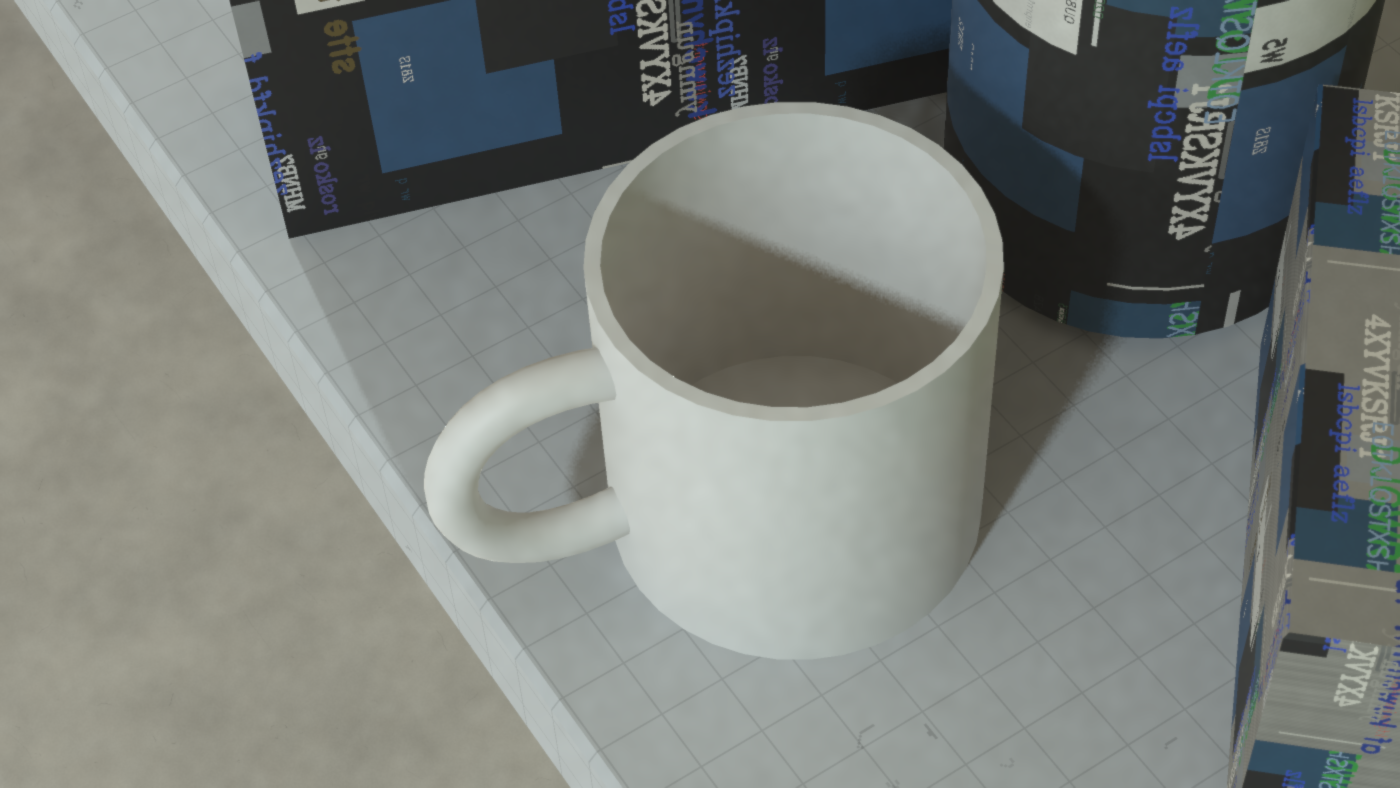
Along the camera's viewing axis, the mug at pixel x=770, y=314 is 529 mm out.
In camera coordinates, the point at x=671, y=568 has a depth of 490 mm.
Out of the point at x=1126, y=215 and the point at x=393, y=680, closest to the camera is the point at x=1126, y=215.
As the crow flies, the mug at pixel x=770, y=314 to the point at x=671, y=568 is 66 mm.
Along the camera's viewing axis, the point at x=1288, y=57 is 476 mm out.
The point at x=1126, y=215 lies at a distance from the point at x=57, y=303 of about 1011 mm.
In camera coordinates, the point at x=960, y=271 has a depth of 486 mm.
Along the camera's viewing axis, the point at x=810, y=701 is 493 mm out.
